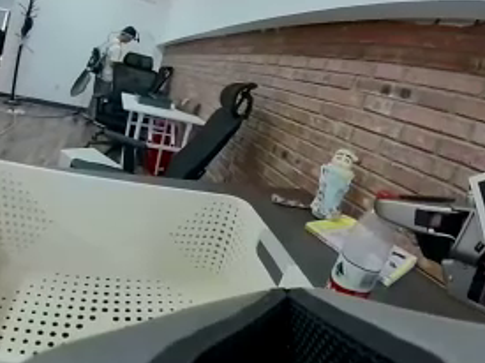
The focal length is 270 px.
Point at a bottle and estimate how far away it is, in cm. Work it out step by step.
Position in the image: (367, 247)
Opposite edges: (342, 245), (383, 265)
Span in pixels = sqrt((383 - 342)**2 + (265 - 245)**2) = 46 px
Physical span ~ 6.1 cm
Depth = focal length * physical span / span in pixels = 270 * 6.1 / 46 = 35.8 cm
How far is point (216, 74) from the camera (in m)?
2.00
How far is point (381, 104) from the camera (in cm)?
82.4
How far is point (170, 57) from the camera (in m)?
3.60
